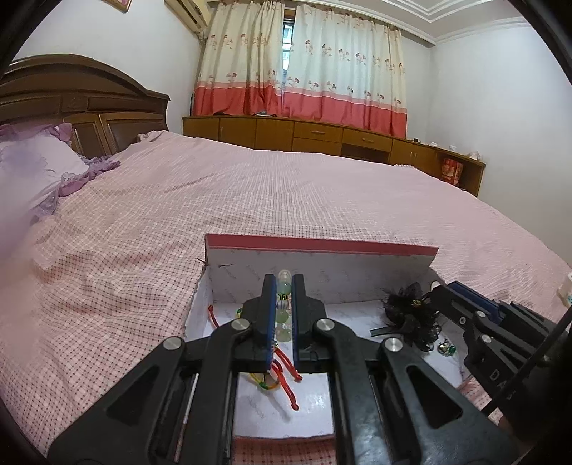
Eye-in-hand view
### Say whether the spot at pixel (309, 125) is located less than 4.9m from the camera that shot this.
yep

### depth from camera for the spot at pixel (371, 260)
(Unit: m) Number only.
0.23

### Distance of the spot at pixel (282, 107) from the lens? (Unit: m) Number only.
2.21

